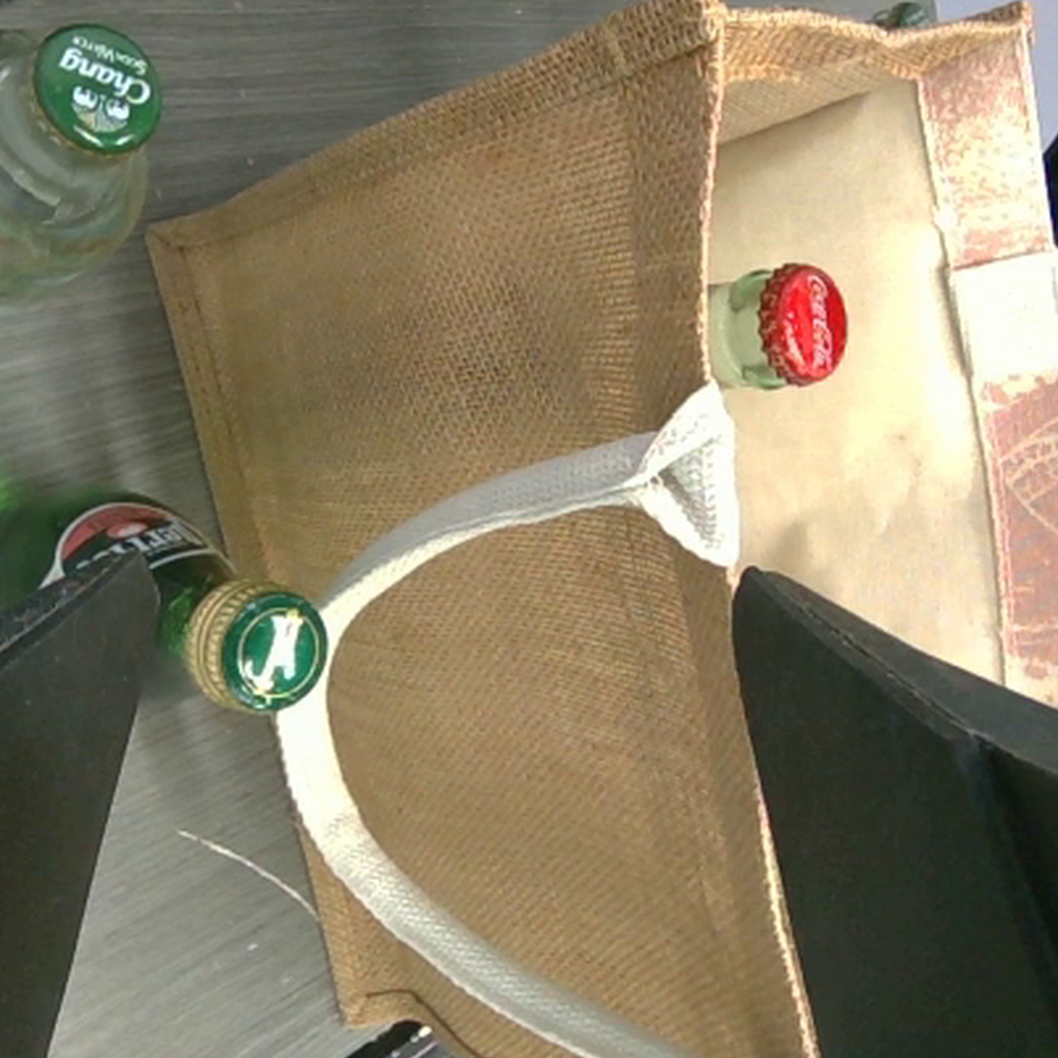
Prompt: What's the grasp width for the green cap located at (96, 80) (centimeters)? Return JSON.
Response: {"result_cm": 2.5}

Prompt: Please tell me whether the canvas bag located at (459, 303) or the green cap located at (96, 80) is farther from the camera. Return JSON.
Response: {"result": "canvas bag"}

